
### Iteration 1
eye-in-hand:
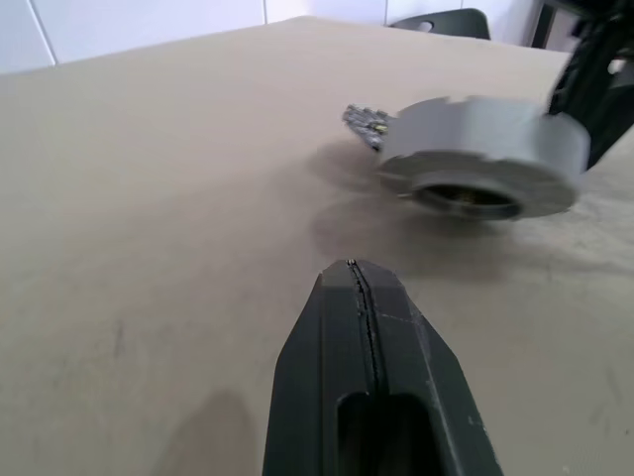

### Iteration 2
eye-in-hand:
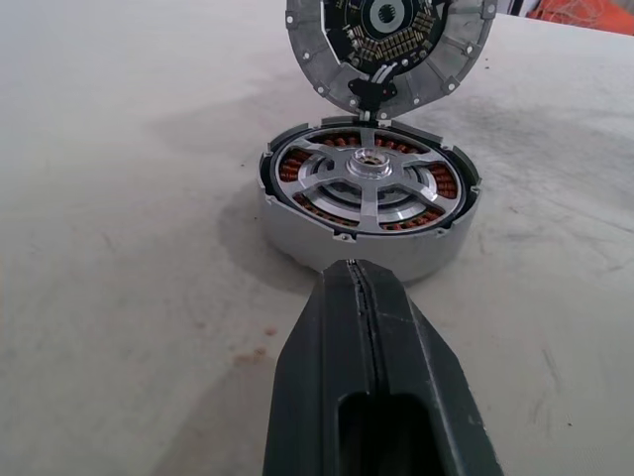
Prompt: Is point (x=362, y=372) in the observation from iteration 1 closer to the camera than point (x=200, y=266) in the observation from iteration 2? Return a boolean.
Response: True

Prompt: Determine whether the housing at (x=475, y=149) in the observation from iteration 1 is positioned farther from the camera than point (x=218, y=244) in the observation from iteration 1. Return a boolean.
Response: False

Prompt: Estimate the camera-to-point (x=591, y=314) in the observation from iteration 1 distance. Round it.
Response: About 0.15 m

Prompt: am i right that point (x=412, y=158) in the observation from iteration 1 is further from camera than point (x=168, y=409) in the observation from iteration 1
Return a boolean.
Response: True

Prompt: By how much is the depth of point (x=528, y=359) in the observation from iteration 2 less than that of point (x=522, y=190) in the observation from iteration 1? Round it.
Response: 0.03 m

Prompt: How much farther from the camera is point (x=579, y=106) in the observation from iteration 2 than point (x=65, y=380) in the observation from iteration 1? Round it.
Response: 0.16 m

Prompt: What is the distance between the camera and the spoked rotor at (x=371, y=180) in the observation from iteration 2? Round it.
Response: About 0.15 m

